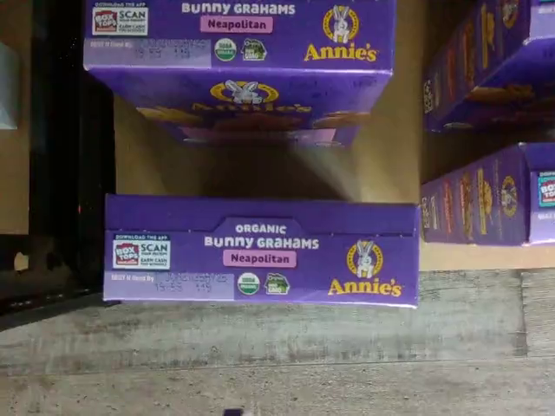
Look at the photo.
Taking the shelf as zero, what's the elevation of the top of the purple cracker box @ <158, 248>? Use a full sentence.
The top of the purple cracker box @ <158, 248> is 20.6 centimetres above the shelf.
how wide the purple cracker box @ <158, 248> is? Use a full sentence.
Width-wise, the purple cracker box @ <158, 248> comes in at 4.3 centimetres.
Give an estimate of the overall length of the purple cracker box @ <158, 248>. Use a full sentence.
The longest measurement of the purple cracker box @ <158, 248> is around 13.4 centimetres.
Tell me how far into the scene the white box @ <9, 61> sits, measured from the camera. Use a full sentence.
The distance from the camera to the white box @ <9, 61> is 41.5 centimetres.
